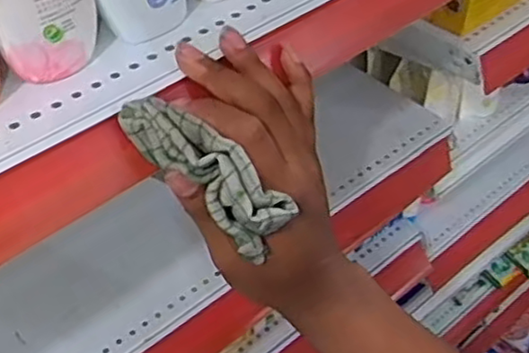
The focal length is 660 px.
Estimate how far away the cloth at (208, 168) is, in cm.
34.2
